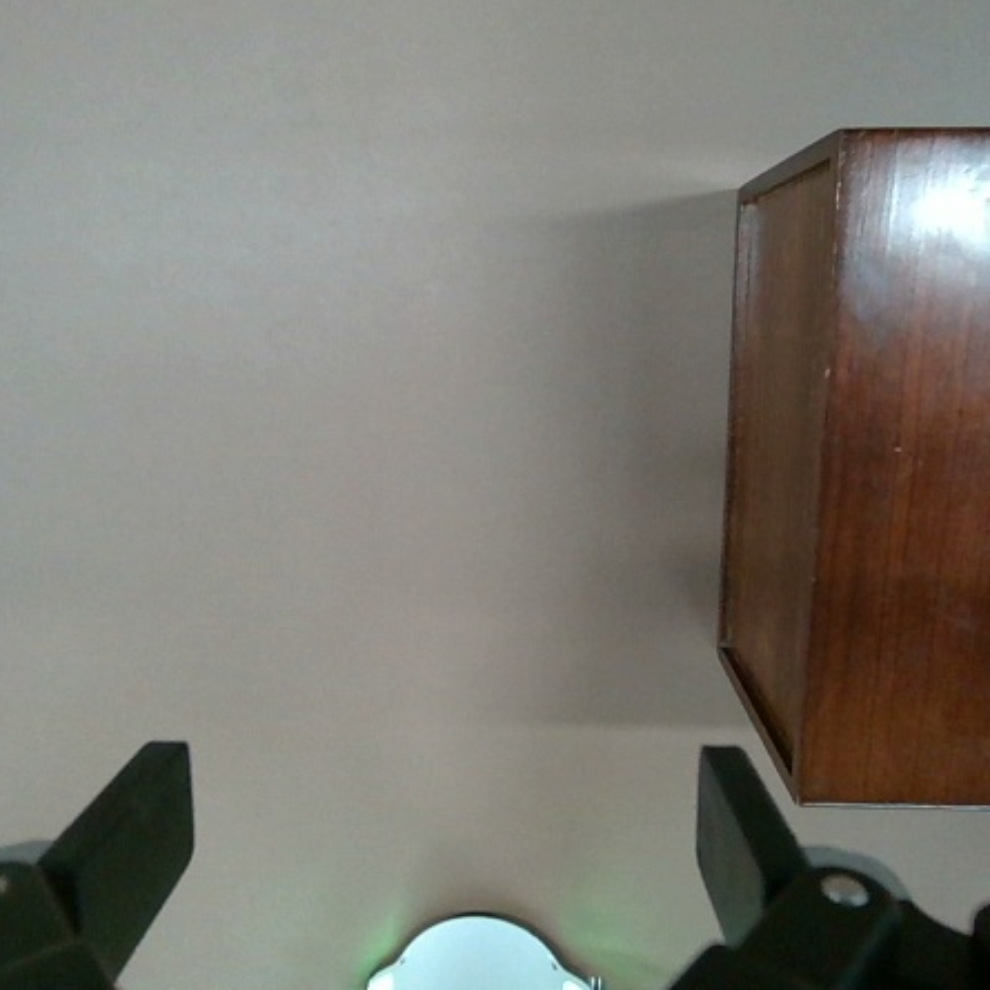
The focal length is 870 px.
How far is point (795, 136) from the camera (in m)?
0.594
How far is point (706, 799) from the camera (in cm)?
15.9
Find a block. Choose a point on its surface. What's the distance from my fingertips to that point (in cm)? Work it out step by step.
Where the fingertips would meet: at (444, 791), depth ≈ 16.4 cm
Block: at (964, 606), depth ≈ 43.2 cm
Forward = object depth - fingertip depth = 43.2 - 16.4 = 26.8 cm
Right of the fingertips ≈ 24.5 cm
Down from the fingertips ≈ 0.9 cm
Total distance = √(forward² + right² + down²) = √(26.8² + 24.5² + 0.9²) = 36.3 cm
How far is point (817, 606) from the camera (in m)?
0.436
